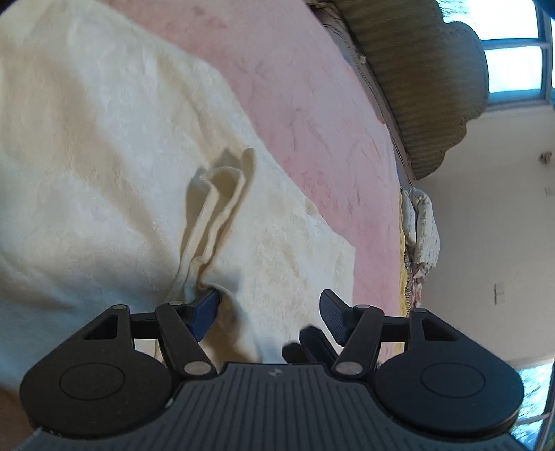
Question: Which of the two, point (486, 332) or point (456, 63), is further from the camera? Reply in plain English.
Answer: Looks like point (486, 332).

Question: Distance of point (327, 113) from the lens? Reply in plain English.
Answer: It's roughly 0.40 metres from the lens.

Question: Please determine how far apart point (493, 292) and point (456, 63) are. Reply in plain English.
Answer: It comes to 1.74 metres.

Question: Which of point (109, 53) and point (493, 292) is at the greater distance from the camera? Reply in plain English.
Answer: Point (493, 292) is the farther one.

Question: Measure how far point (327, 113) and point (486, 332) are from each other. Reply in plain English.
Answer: It's about 2.19 metres.

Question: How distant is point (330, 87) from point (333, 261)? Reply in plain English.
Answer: Somewhere around 0.34 metres.

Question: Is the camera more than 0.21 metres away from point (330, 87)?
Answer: Yes

